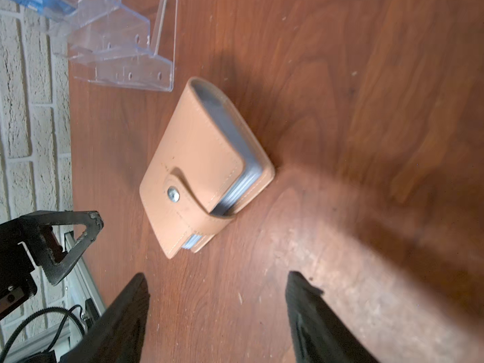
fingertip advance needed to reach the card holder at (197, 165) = 5 cm.
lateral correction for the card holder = Left.
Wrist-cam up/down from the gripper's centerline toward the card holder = Up.
